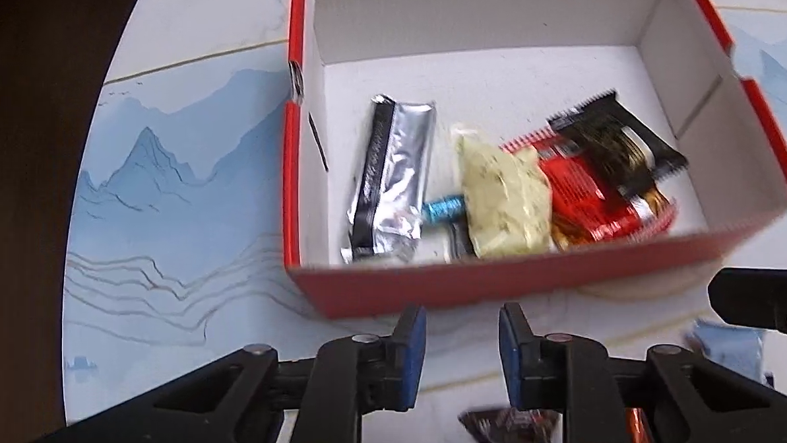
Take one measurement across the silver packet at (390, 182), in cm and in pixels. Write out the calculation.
Physical span ≈ 4.4 cm
Edges: (359, 176), (425, 189)
Span in the image = √((425 - 359)² + (189 - 176)²) = 67 px
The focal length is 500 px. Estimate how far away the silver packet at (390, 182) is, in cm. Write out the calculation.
Depth = focal length · physical span / span in the image = 500 · 4.4 / 67 = 32.8 cm
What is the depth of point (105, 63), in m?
1.275
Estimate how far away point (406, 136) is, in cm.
33.2
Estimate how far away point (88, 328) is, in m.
0.271
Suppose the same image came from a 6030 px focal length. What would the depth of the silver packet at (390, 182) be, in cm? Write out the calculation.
Depth = focal length · physical span / span in the image = 6030 · 4.4 / 67 = 396.0 cm
